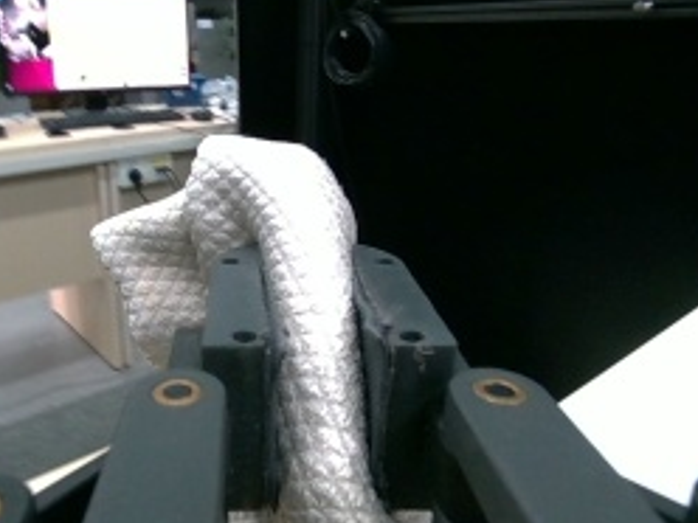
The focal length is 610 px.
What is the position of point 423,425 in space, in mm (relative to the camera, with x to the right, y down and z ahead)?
(9, 22, 83)

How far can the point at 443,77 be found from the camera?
4.607ft

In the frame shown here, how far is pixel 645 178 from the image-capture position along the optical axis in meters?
1.203

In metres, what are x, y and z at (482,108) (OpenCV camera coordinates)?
(0.280, -0.331, 1.366)

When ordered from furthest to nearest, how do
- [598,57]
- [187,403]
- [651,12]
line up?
1. [598,57]
2. [651,12]
3. [187,403]

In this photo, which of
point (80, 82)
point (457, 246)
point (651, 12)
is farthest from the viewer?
point (80, 82)

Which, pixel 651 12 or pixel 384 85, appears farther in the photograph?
pixel 384 85

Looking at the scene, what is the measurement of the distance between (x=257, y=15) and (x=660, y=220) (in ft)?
3.232

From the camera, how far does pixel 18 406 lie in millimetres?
1653

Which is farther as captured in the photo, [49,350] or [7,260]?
[49,350]

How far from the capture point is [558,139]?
1.283 m

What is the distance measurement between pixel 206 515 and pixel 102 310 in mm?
1954

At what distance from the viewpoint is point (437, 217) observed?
1.504 m

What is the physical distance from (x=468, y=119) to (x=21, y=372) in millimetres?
1520

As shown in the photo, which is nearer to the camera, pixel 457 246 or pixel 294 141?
pixel 457 246

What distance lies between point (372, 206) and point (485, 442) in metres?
1.567

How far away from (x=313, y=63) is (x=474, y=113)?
428 mm

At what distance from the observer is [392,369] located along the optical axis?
0.265ft

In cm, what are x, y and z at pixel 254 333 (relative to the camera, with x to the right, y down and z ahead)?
(-1.2, 0.9, 7.9)

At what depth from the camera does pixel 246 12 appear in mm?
1461

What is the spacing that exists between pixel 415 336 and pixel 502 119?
133.7 cm

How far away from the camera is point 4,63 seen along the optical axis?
1.697m

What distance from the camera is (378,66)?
4.787 ft
